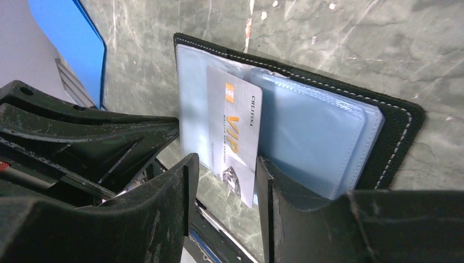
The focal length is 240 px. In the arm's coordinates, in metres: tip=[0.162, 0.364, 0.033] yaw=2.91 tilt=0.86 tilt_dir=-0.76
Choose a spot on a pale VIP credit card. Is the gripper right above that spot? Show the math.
Pale VIP credit card: at (235, 126)
Where the gripper would land: (239, 153)
Gap right in the picture ≈ -0.004 m
Gap up in the picture ≈ 0.018 m
Picture right, in the arm's axes = (cos(yaw), sin(yaw)) = (cos(2.91), sin(2.91)) = (-0.973, 0.230)
Picture up, in the arm's axes = (-sin(yaw), cos(yaw)) = (-0.230, -0.973)
Move = gap right × picture right + gap up × picture up = -0.004 × (-0.973, 0.230) + 0.018 × (-0.230, -0.973) = (0.000, -0.018) m
Target = tip + move = (0.162, 0.364) + (0.000, -0.018) = (0.162, 0.346) m
Distance to move = √(0.000² + (-0.018)²) = 0.018 m
Lined up (within 0.02 m)? 0.018 < 0.02, so yes
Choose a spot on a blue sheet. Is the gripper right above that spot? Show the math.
Blue sheet: at (71, 38)
Where the gripper would land: (239, 153)
Gap right in the picture ≈ -0.344 m
Gap up in the picture ≈ 0.047 m
Picture right, in the arm's axes = (cos(yaw), sin(yaw)) = (cos(2.91), sin(2.91)) = (-0.973, 0.230)
Picture up, in the arm's axes = (-sin(yaw), cos(yaw)) = (-0.230, -0.973)
Move = gap right × picture right + gap up × picture up = -0.344 × (-0.973, 0.230) + 0.047 × (-0.230, -0.973) = (0.324, -0.125) m
Target = tip + move = (0.162, 0.364) + (0.324, -0.125) = (0.486, 0.239) m
Distance to move = √(0.324² + (-0.125)²) = 0.347 m
Lined up (within 0.02 m)? 0.347 ≥ 0.02, so no
